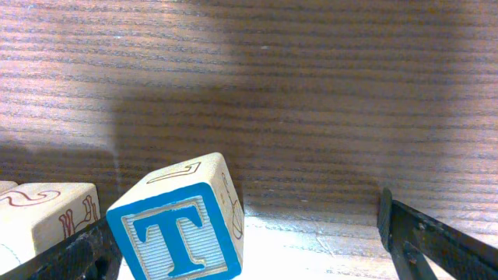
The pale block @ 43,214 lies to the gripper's left.
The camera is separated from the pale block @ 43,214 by 73 mm.
